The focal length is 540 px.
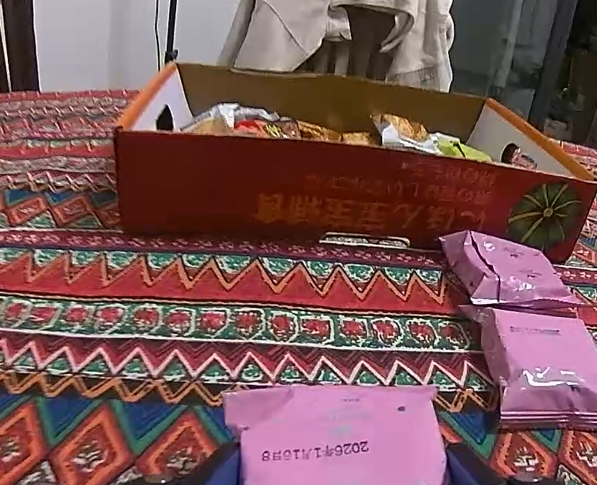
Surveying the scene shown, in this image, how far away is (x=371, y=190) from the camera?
32.6 centimetres

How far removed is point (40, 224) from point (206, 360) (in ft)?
0.576

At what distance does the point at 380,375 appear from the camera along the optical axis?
238 millimetres

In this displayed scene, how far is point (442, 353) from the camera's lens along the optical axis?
25.7cm

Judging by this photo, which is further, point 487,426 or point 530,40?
point 530,40

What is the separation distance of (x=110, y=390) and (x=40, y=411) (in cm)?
3.3

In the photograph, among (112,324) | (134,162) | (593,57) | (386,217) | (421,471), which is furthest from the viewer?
(593,57)

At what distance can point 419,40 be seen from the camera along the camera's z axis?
1219mm

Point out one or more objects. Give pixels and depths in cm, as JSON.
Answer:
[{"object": "cardboard box", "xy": [351, 191], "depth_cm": 32.5}, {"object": "jacket", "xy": [343, 16], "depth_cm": 121.2}, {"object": "pink packet", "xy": [343, 477], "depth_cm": 11.9}]

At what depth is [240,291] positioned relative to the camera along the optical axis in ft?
0.941

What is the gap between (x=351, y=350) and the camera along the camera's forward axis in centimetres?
25.3

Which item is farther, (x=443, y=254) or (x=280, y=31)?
(x=280, y=31)

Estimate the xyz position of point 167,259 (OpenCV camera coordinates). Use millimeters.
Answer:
(-76, 9, 308)

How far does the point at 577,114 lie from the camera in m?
3.415

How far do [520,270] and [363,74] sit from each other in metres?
1.080

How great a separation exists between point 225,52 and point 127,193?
1036mm

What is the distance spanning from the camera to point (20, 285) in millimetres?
271

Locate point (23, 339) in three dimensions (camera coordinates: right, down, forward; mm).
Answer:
(-135, 42, 233)
